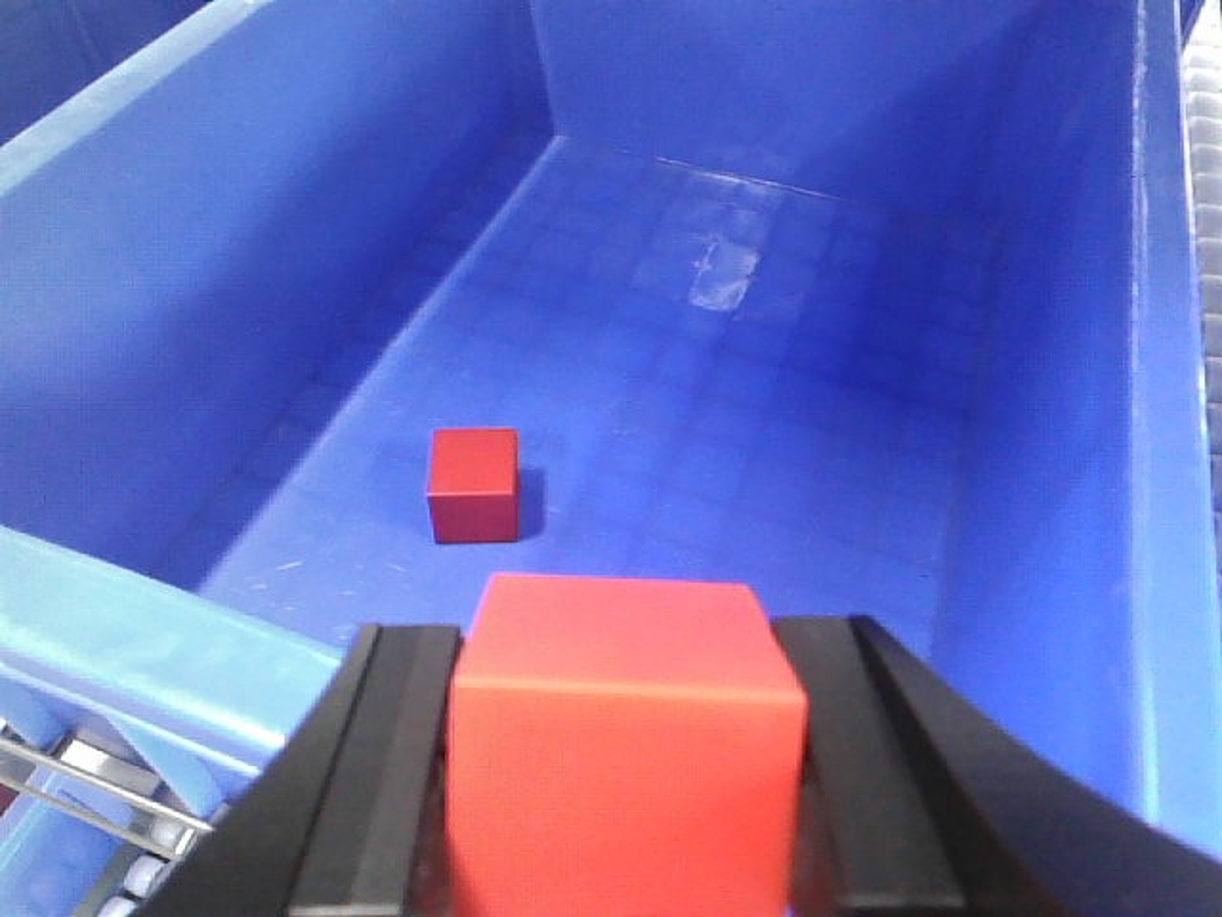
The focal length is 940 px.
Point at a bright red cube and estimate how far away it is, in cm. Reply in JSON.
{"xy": [623, 757], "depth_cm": 9.0}
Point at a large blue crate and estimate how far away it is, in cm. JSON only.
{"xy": [1070, 383], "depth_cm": 30.4}
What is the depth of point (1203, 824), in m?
0.168
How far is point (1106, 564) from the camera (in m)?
0.221
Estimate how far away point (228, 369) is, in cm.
40.0
